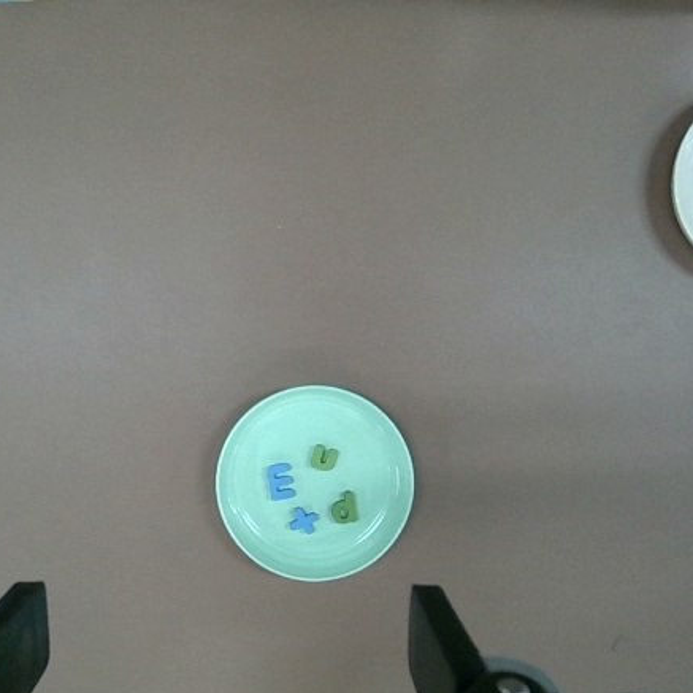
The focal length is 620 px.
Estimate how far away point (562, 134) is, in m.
0.632
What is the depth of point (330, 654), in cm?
65.6
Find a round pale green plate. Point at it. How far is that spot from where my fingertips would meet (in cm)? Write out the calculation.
Where the fingertips would meet: pixel (228, 619), depth ≈ 16.4 cm
Round pale green plate: pixel (281, 428), depth ≈ 63.9 cm
Ahead = object depth - fingertip depth = 63.9 - 16.4 = 47.5 cm
Right of the fingertips ≈ 2.6 cm
Down from the fingertips ≈ -1.9 cm
Distance = √(ahead² + right² + down²) = √(47.5² + 2.6² + (-1.9)²) = 47.6 cm
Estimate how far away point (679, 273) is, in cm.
63.7
